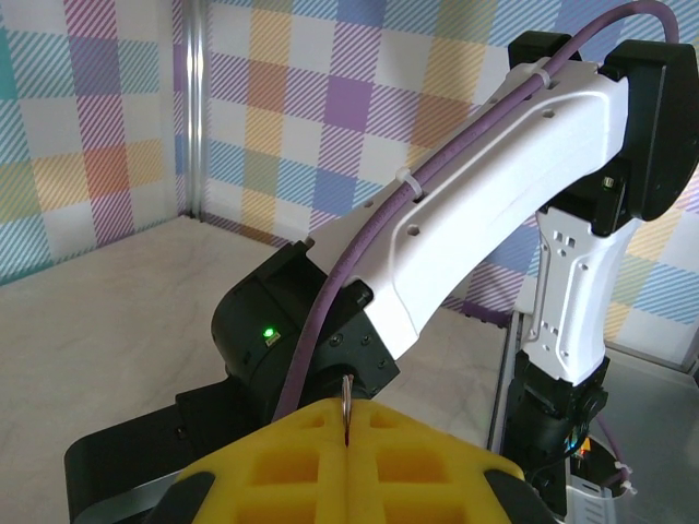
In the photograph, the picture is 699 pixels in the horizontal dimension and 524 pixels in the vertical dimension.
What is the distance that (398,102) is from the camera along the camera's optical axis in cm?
75.7

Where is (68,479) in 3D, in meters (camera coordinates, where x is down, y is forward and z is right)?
(0.089, 0.175, -0.114)

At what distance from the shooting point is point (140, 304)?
2.125 feet

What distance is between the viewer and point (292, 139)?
0.868 metres

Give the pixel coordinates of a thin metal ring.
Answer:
[345, 406]

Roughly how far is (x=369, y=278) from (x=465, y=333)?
22.40 inches

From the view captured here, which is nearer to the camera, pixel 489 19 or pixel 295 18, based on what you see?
pixel 489 19

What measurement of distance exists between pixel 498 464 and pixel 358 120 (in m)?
0.791

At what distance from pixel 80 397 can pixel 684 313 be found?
88.0cm

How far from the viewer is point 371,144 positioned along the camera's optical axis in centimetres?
80.5

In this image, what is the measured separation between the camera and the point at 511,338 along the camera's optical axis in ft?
2.346

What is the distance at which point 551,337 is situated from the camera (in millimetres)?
404

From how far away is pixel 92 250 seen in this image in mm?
797

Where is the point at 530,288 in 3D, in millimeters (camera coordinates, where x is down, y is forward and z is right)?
(46, 781, 341)

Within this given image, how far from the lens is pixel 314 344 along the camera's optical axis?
17.1cm

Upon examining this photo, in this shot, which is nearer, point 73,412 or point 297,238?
point 73,412

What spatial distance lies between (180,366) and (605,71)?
526 millimetres

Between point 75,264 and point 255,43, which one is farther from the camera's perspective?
point 255,43
